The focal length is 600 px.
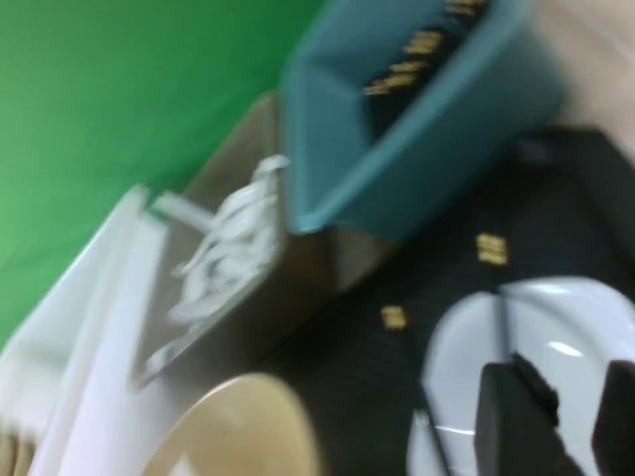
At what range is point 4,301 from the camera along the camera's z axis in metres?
0.90

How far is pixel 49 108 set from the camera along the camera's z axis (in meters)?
0.69

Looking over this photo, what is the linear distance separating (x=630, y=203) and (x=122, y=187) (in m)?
0.62

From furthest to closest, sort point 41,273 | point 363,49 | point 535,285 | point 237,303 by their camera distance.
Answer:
point 41,273
point 363,49
point 237,303
point 535,285

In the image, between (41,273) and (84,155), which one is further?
(41,273)

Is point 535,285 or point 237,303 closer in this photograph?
point 535,285

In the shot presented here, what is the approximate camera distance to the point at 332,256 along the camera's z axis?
1.793ft

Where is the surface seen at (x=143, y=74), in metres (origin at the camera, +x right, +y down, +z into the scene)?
(-0.189, -0.177, 0.663)

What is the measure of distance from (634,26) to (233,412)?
1.176ft

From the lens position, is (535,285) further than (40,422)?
No

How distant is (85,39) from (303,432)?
1.621ft

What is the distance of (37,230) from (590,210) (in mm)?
701

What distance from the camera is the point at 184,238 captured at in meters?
0.73

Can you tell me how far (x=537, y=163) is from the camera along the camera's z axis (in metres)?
0.39

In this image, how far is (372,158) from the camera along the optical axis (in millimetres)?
391

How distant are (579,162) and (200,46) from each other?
1.464ft

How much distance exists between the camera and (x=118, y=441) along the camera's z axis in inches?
20.58

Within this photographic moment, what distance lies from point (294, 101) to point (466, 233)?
246 millimetres

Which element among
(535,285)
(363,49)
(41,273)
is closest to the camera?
(535,285)

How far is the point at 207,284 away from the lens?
25.22 inches

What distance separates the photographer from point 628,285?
300mm

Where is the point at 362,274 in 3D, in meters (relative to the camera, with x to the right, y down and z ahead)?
(0.039, 0.031, 0.509)

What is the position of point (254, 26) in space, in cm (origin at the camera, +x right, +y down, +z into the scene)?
(-6.5, -22.1, 63.4)
